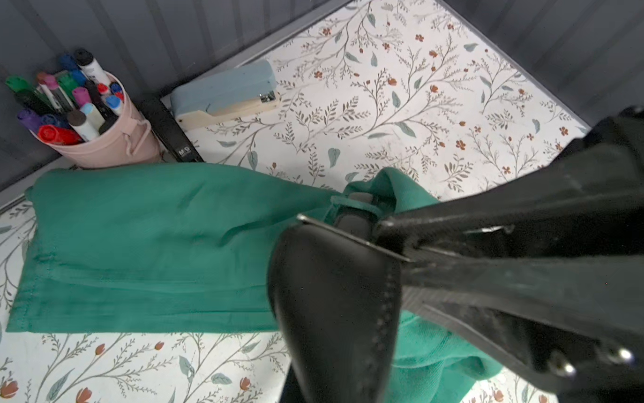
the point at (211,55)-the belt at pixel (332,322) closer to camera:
the belt at pixel (332,322)
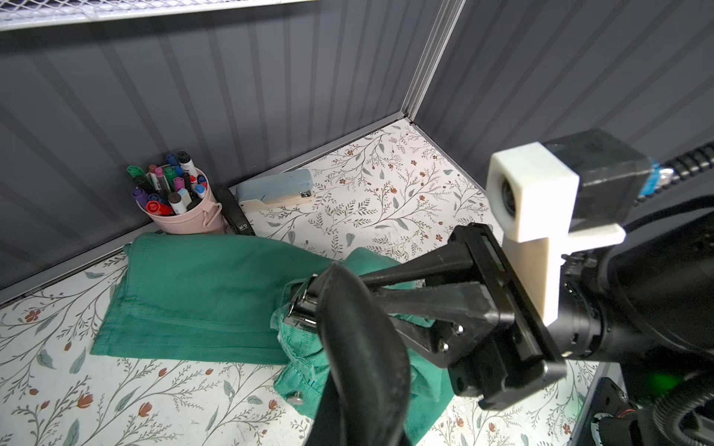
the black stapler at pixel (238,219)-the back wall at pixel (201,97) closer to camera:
the back wall
